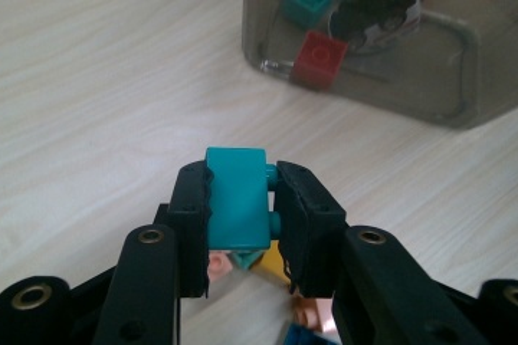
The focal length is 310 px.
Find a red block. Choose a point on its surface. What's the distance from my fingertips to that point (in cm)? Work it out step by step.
Where the fingertips would meet: at (242, 193), depth ≈ 11.4 cm
Red block: at (318, 61), depth ≈ 22.5 cm
Ahead = object depth - fingertip depth = 22.5 - 11.4 = 11.1 cm
Right of the fingertips ≈ 6.5 cm
Down from the fingertips ≈ -8.8 cm
Straight-line distance = √(ahead² + right² + down²) = √(11.1² + 6.5² + (-8.8)²) = 15.6 cm
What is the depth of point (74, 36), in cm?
26.9
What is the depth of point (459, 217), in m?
0.215
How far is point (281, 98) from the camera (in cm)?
24.9
